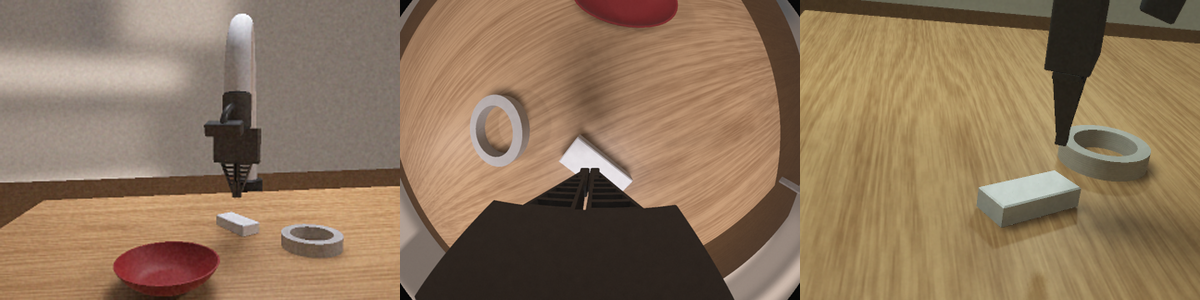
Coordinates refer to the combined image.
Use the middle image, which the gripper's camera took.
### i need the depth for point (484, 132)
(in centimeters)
roughly 19.5 centimeters

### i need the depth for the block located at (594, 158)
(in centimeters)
roughly 18.7 centimeters

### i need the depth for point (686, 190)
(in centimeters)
roughly 22.9 centimeters

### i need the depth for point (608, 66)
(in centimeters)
roughly 17.8 centimeters

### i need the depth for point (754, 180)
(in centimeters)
roughly 23.2 centimeters

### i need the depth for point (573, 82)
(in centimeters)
roughly 18.4 centimeters

